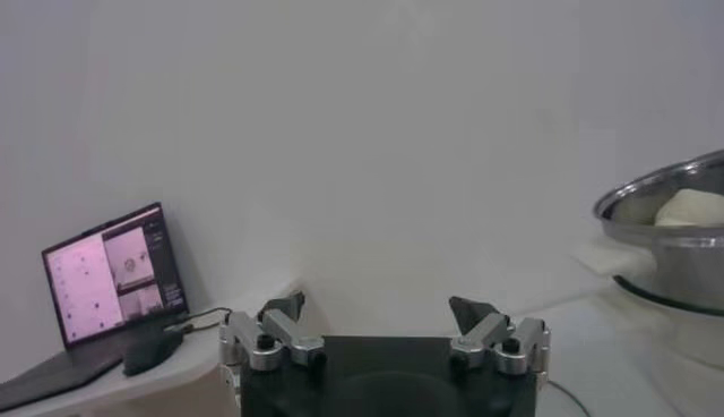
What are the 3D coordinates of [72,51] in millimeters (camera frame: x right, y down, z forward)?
(-659, -358, 834)

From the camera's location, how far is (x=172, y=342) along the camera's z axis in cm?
56.7

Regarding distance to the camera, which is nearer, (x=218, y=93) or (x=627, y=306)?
(x=627, y=306)

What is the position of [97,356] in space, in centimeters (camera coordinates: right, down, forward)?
(-49.2, 27.0, 68.0)

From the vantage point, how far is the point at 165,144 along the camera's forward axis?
0.813m

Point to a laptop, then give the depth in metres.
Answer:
[109, 278], 0.845 metres

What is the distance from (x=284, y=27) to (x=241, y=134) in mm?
226

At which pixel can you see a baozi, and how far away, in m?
[692,207], 0.412 m

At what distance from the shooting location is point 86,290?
863 mm

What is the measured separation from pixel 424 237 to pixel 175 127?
1.900ft

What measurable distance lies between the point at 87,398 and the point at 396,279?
51.9 cm

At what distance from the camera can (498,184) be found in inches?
26.68

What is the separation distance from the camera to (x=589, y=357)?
52.2cm

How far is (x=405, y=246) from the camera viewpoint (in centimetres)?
73.2

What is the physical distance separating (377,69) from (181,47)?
42.3 centimetres

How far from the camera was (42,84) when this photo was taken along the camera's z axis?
863mm

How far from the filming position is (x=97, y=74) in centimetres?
82.7

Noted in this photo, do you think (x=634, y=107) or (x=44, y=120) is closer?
(x=634, y=107)

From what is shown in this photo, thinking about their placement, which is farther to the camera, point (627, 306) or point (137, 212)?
point (137, 212)
